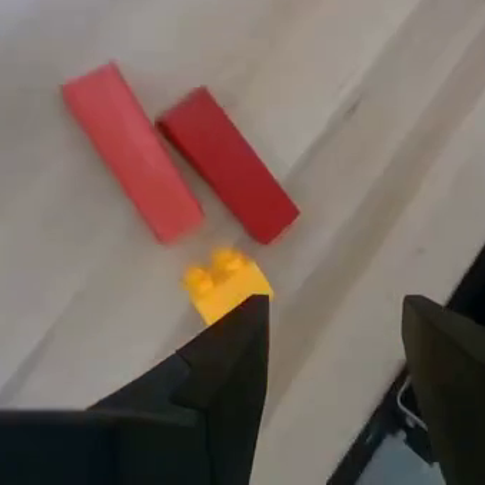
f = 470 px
Prompt: Give me the in-plane correction for aiming the gripper at the long red block @ (102, 103).
(1) left: 8.7cm / up: 4.1cm (2) left: 8.7cm / down: 4.1cm (3) right: 8.7cm / down: 4.1cm (4) right: 8.7cm / up: 4.1cm
Response: 1

Prompt: How far forward must the end effector still travel before its fingertips draw even with the long red block @ (102, 103)?
(1) 13.2cm (2) 27.8cm (3) 9.1cm (4) 19.2cm
Response: 3

